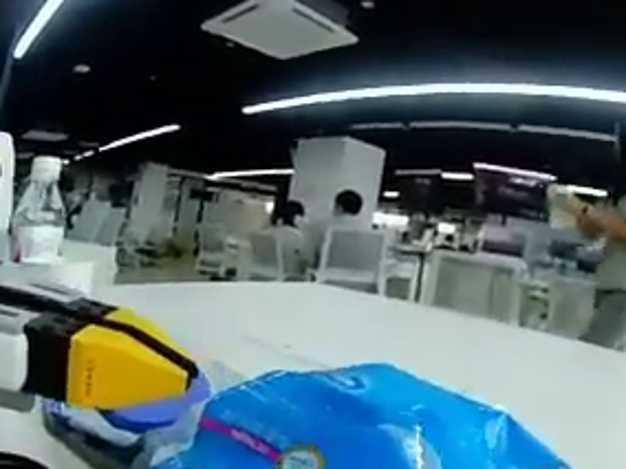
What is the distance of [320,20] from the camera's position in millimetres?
3502

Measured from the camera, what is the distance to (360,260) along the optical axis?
11.371 feet

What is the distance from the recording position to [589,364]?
0.564m

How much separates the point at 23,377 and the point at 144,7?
442.9 cm

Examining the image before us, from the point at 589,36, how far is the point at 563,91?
0.858m

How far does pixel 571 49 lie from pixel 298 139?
344.4cm

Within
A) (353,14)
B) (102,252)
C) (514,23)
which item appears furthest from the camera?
(353,14)

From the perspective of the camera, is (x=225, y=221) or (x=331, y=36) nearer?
(x=331, y=36)

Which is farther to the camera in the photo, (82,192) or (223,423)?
(82,192)

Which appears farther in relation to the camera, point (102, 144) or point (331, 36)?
point (102, 144)

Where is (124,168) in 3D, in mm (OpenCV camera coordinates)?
(-2458, -971, 5746)

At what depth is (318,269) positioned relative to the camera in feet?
11.213

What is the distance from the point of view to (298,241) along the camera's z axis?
12.511 feet

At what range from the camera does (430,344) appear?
1.913 feet

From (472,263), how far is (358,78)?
3181mm

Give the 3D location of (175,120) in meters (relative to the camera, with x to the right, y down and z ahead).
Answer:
(-1.778, -1.518, 5.706)

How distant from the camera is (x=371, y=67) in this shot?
4647mm

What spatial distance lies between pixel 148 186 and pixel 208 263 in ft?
4.359

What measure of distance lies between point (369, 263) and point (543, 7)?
93.44 inches

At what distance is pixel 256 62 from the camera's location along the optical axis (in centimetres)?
480.1

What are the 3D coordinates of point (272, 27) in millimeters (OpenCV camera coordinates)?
(-420, -1761, 3687)

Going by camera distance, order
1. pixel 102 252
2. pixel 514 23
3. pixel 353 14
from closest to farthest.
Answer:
pixel 102 252, pixel 514 23, pixel 353 14

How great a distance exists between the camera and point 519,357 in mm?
566
